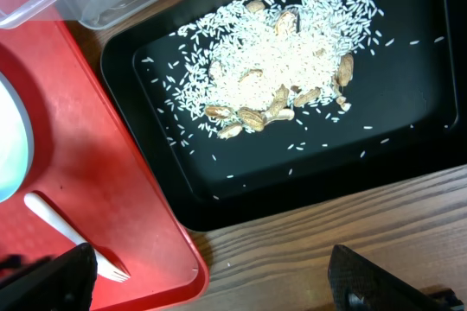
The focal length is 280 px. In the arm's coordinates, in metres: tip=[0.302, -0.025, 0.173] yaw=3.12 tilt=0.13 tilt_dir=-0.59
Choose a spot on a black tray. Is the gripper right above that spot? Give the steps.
Black tray: pixel (406, 93)
Where the gripper would land: (234, 125)
Gap right in the picture ≈ 0.143 m
Gap up in the picture ≈ 0.032 m
Picture right, in the arm's axes = (cos(yaw), sin(yaw)) = (cos(3.12), sin(3.12)) = (-1.000, 0.022)
Picture up, in the arm's axes = (-sin(yaw), cos(yaw)) = (-0.022, -1.000)
Move = gap right × picture right + gap up × picture up = 0.143 × (-1.000, 0.022) + 0.032 × (-0.022, -1.000) = (-0.144, -0.029) m
New position = tip + move = (0.302, -0.025) + (-0.144, -0.029) = (0.158, -0.054) m
Length of the move = √((-0.144)² + (-0.029)²) = 0.147 m
Lined up (within 0.02 m)? 0.147 ≥ 0.02, so no
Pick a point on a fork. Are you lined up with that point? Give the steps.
Fork: pixel (35, 202)
Where the gripper would land: (234, 125)
Gap right in the picture ≈ -0.225 m
Gap up in the picture ≈ -0.099 m
Picture right, in the arm's axes = (cos(yaw), sin(yaw)) = (cos(3.12), sin(3.12)) = (-1.000, 0.022)
Picture up, in the arm's axes = (-sin(yaw), cos(yaw)) = (-0.022, -1.000)
Move = gap right × picture right + gap up × picture up = -0.225 × (-1.000, 0.022) + (-0.099) × (-0.022, -1.000) = (0.227, 0.094) m
New position = tip + move = (0.302, -0.025) + (0.227, 0.094) = (0.529, 0.069) m
Length of the move = √(0.227² + 0.094²) = 0.246 m
Lined up (within 0.02 m)? 0.246 ≥ 0.02, so no
